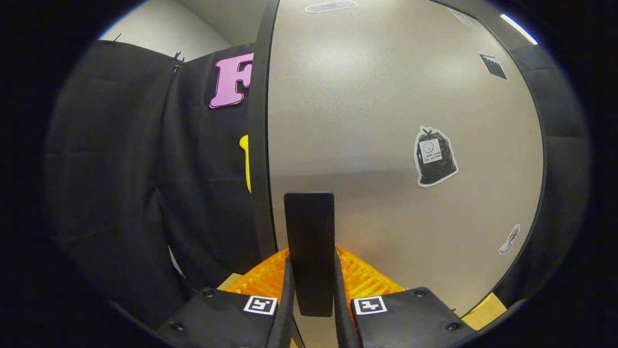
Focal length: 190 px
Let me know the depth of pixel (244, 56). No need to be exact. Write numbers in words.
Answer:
Seventy-one centimetres.
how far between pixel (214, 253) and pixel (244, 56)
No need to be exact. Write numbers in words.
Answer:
One hundred thirteen centimetres.
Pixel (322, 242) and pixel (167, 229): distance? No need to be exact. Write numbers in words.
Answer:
Ninety-seven centimetres.
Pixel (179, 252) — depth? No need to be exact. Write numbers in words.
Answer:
Seventy centimetres.
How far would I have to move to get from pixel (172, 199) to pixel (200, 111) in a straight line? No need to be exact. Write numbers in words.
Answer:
Forty-eight centimetres.
